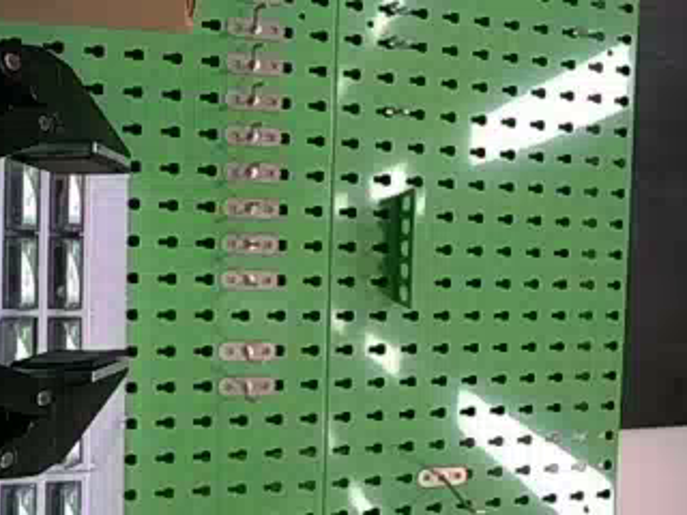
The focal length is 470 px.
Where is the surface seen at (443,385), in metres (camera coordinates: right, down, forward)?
(0.167, 0.215, 0.783)

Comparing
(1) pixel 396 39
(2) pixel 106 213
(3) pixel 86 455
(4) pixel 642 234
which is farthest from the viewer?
(4) pixel 642 234

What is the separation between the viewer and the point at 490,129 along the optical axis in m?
0.793

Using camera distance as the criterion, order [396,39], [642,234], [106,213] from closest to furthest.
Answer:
[106,213] → [396,39] → [642,234]

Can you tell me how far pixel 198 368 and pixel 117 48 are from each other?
1.617 ft

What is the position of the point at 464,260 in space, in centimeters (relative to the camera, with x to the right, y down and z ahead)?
(20.2, 0.5, 78.7)

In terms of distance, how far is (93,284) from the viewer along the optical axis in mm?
528

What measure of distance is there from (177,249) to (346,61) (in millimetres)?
399

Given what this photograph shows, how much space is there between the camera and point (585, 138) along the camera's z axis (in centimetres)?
83.0

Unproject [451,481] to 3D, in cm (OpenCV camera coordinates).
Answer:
(18.5, 38.4, 79.3)

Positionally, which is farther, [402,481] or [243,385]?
[402,481]

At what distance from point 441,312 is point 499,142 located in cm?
30.4

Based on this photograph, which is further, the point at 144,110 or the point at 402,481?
the point at 402,481

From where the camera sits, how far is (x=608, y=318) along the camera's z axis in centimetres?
84.7

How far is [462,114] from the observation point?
78.2cm

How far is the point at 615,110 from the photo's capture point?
2.762 feet

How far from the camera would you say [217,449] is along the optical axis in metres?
0.707

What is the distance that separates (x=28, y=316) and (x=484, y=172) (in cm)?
68.8

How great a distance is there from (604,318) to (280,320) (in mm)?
579

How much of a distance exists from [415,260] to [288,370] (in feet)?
0.857

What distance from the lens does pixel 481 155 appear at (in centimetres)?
80.0

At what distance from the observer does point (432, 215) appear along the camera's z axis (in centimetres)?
77.3

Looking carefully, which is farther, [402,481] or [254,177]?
[402,481]
